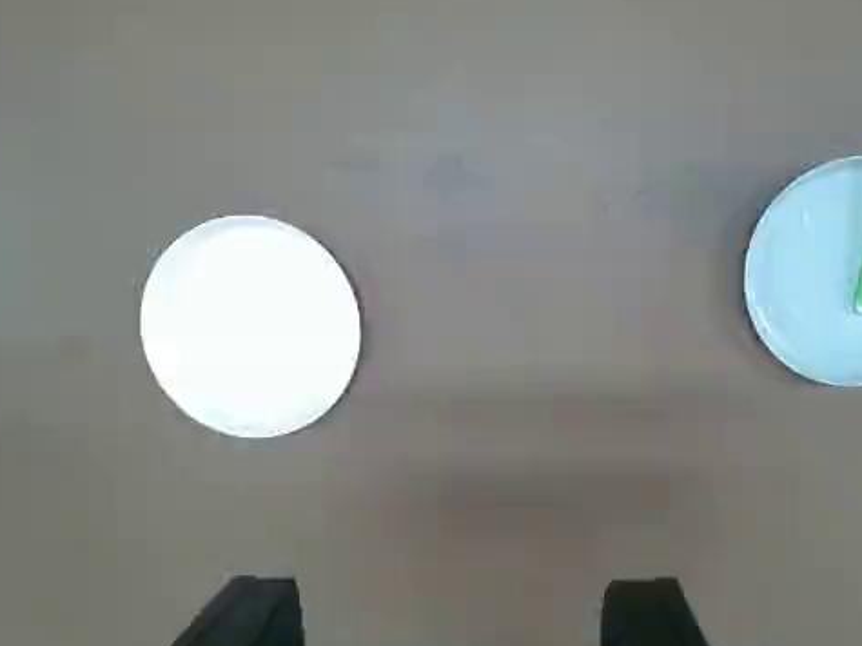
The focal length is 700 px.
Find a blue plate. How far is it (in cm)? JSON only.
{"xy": [812, 236], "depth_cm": 57.1}
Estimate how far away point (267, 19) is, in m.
0.56
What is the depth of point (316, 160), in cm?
57.6
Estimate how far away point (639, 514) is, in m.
0.61
